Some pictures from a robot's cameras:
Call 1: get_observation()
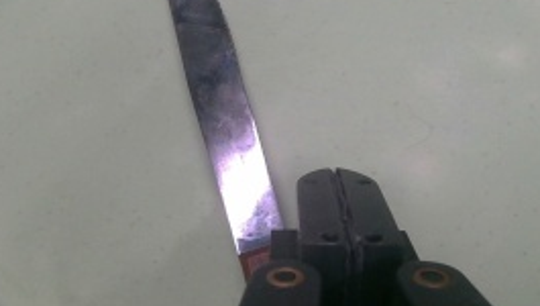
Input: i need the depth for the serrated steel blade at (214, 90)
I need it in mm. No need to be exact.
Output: About 129 millimetres
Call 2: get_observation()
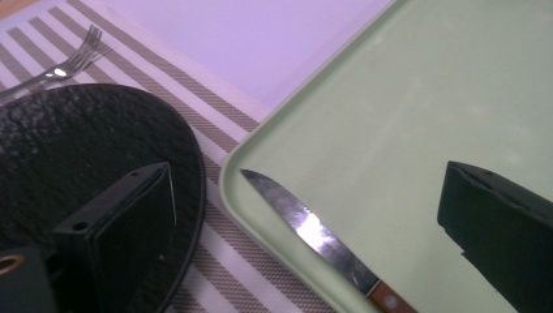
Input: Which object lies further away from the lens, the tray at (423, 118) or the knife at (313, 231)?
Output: The tray
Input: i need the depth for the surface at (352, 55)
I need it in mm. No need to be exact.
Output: About 245 millimetres
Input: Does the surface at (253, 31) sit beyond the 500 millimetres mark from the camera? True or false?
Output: False
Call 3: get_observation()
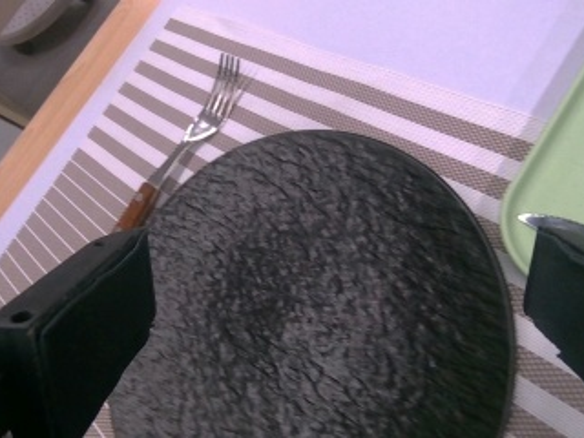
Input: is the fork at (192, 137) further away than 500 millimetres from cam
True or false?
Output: False
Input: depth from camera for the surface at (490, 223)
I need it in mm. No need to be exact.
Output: About 191 millimetres
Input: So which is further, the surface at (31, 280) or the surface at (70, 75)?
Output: The surface at (70, 75)
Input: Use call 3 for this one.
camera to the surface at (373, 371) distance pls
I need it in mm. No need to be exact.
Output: About 180 millimetres
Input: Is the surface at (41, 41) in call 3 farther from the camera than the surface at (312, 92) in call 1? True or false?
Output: True
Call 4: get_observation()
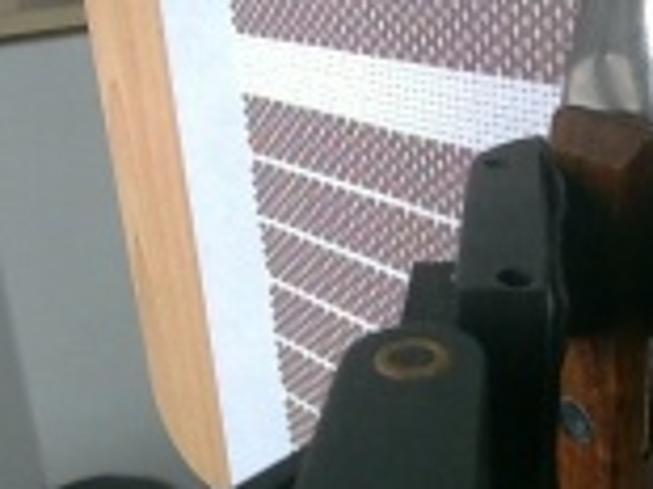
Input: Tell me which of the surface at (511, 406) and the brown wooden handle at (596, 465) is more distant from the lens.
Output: The brown wooden handle at (596, 465)
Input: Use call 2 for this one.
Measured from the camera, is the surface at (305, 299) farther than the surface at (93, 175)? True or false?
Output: False
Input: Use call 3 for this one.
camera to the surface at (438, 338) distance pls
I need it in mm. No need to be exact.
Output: About 171 millimetres
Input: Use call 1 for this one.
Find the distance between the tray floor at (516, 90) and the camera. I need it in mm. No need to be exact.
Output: About 127 millimetres
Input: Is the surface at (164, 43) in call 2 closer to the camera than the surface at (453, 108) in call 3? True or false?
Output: False
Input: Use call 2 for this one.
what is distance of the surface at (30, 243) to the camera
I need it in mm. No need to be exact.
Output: About 173 millimetres
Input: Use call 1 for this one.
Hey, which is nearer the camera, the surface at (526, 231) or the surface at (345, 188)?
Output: The surface at (345, 188)
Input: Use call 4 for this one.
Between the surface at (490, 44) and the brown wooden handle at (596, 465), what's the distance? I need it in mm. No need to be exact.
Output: About 57 millimetres
